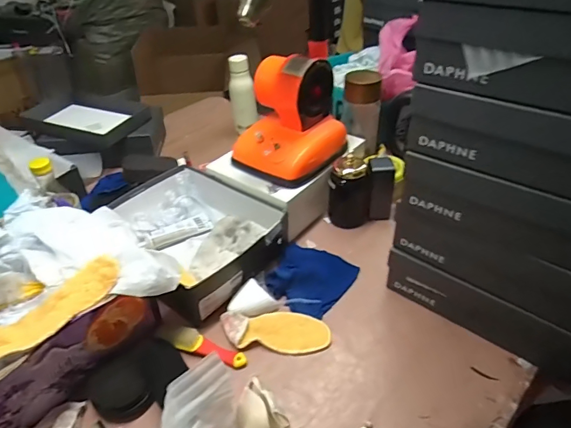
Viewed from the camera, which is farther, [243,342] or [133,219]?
[133,219]

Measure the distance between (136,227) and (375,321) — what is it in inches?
19.93

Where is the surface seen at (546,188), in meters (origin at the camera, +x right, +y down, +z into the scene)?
(0.300, -0.029, 0.514)

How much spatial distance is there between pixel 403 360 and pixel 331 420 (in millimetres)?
147

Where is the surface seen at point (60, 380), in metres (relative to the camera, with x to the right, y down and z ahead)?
(-0.322, 0.238, 0.596)

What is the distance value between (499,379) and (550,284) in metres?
0.174

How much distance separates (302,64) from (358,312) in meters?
0.466

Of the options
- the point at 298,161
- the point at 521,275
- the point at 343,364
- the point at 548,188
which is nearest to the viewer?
the point at 548,188

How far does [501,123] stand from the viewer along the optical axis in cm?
50.6

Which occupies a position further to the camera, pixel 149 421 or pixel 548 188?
pixel 149 421

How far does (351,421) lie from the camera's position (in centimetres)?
60.9

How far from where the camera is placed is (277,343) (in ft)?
2.270

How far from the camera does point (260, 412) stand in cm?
55.6

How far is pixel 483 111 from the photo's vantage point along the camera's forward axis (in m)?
0.512

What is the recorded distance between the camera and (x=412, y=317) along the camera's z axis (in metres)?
0.737

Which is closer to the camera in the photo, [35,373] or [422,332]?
[35,373]

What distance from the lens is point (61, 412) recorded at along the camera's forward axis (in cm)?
60.4

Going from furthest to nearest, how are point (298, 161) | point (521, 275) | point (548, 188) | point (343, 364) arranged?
point (298, 161) > point (343, 364) > point (521, 275) > point (548, 188)

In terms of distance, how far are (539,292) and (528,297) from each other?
0.061 ft

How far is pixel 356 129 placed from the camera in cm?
101.8

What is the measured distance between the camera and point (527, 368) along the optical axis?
2.171 feet

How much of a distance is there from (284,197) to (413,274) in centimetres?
27.0

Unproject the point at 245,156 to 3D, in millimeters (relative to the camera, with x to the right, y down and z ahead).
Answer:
(-83, -118, 881)
